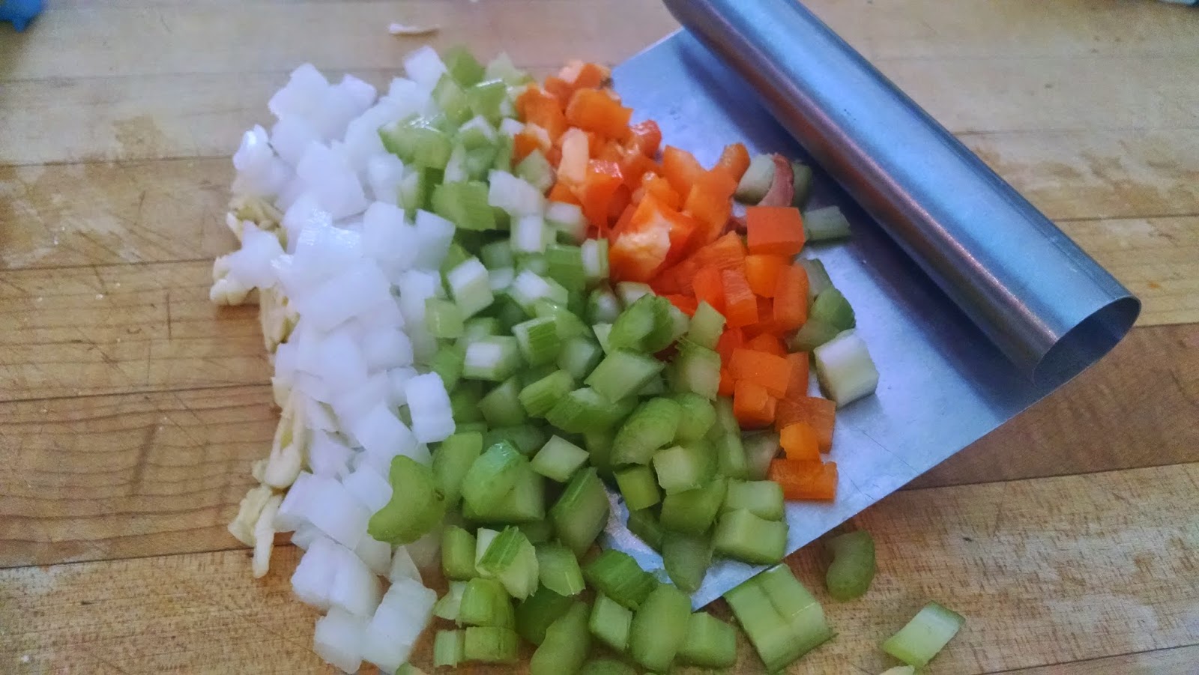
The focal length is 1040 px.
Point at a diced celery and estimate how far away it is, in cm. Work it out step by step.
Location: (408, 503)
Edges: (393, 543), (423, 464)
Apparent span = √((423 - 393)² + (543 - 464)²) = 85 px
True span ≈ 1.9 cm
Distance from the camera = focal length × true span / apparent span = 1040 × 1.9 / 85 = 23.2 cm
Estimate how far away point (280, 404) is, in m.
0.266
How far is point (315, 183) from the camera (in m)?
0.291
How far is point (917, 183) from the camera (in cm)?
25.8
